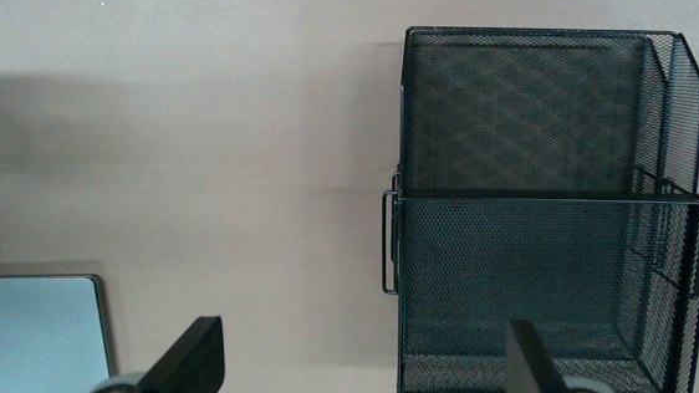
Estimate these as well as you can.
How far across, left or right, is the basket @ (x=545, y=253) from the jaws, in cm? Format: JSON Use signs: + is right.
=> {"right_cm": 17.4}
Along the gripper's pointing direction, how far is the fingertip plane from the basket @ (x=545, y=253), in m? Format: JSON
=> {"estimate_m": 0.360}
